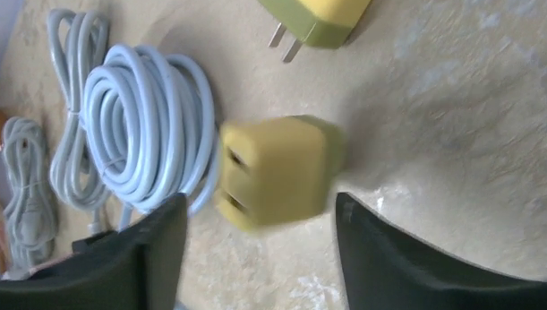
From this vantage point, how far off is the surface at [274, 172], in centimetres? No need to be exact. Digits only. 15
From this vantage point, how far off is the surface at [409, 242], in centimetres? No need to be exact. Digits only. 9
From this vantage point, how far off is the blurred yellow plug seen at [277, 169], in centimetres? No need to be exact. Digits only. 15
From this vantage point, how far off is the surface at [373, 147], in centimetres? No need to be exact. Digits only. 18
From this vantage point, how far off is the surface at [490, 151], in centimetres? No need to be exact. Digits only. 14
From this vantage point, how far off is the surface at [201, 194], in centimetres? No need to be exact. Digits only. 24
